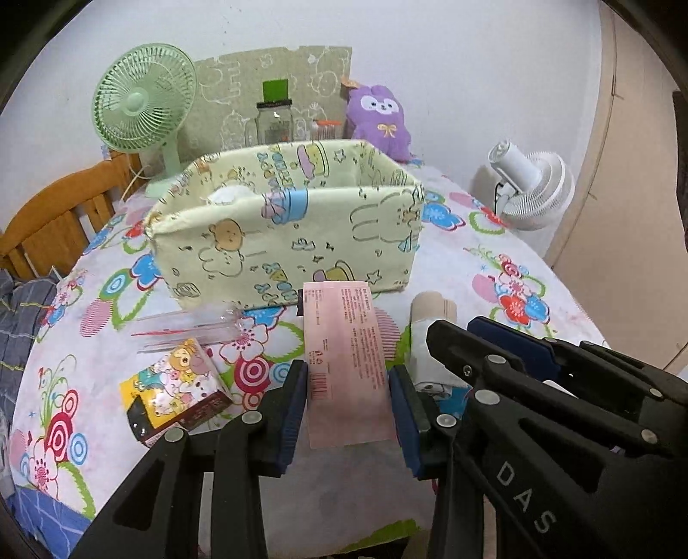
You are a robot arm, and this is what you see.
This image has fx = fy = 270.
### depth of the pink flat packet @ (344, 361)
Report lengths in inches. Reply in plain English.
Approximately 4.8 inches.

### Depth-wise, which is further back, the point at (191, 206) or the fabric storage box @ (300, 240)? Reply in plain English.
The point at (191, 206) is further away.

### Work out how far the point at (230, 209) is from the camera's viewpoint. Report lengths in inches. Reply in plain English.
Somewhere near 5.4 inches.

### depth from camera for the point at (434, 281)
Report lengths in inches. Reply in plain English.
I'd say 9.6 inches.

